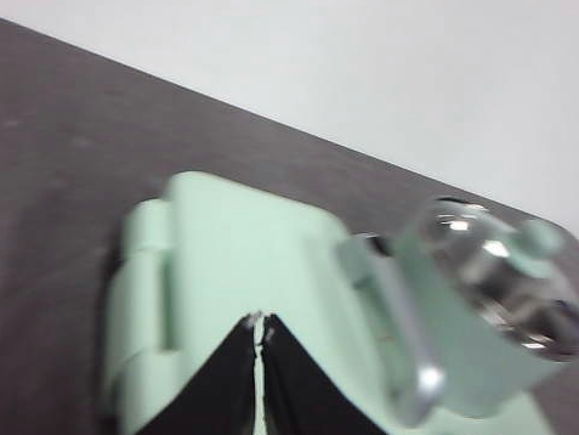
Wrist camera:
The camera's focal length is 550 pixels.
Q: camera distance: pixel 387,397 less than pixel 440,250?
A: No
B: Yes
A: B
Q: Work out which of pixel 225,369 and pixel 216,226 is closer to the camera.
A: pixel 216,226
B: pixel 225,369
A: B
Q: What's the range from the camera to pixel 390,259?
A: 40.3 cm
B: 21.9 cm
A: A
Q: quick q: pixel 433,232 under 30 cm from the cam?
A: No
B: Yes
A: A
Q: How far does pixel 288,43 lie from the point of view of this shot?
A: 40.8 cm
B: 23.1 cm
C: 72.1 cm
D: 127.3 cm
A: C
